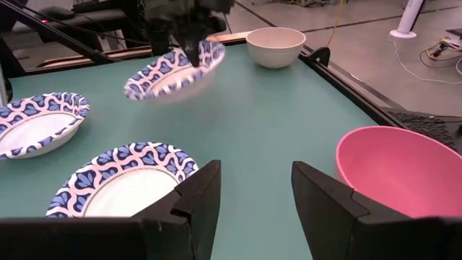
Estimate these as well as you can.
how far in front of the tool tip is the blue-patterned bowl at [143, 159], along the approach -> 8.8 inches
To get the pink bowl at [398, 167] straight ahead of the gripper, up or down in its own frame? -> down
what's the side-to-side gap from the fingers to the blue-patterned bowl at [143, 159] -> 6.0 inches left
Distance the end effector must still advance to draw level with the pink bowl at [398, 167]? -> 7.5 inches
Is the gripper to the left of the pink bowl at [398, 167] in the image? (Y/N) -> Y
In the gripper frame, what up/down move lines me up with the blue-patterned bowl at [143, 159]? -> 4.3 inches down
